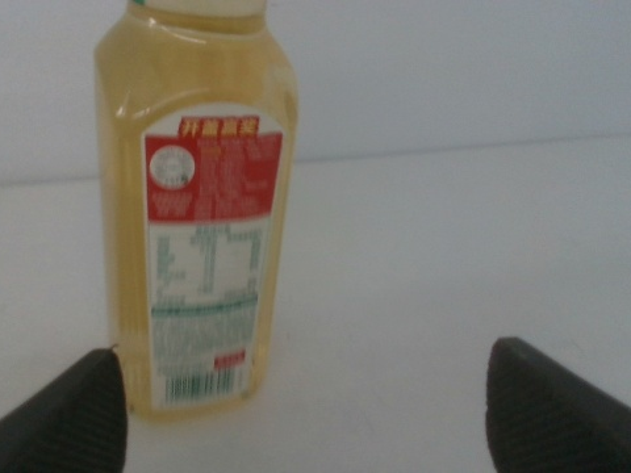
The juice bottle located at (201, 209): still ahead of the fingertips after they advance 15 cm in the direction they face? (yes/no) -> no
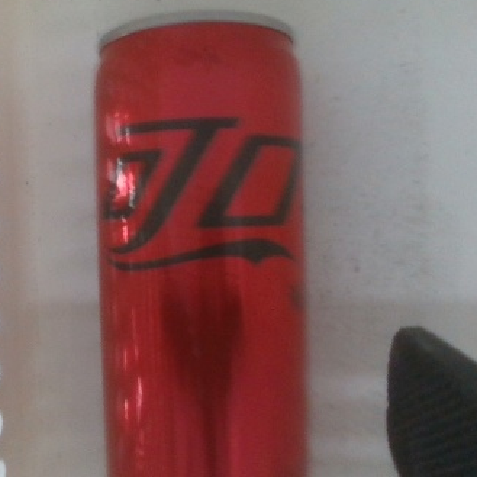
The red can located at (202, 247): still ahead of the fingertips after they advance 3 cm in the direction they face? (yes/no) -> yes
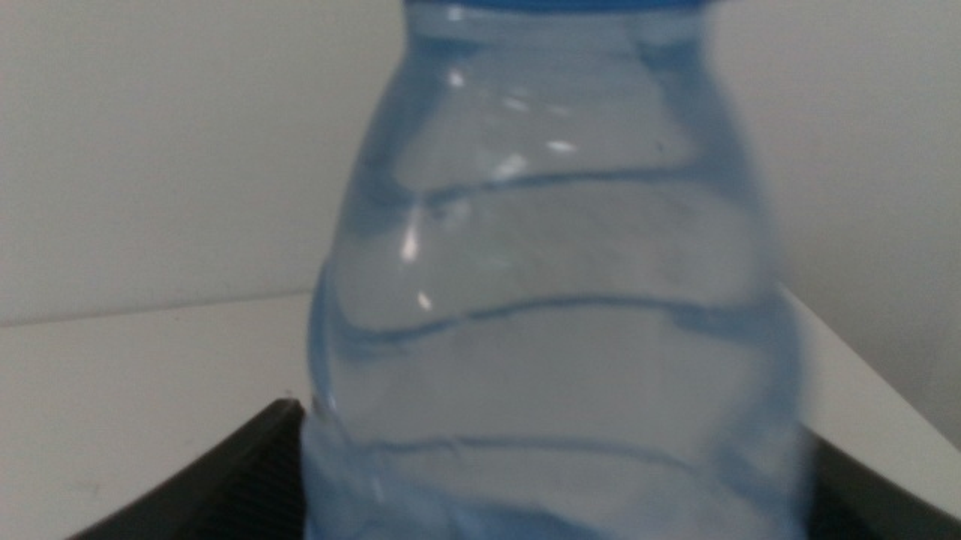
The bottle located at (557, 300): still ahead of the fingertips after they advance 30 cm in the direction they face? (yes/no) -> no
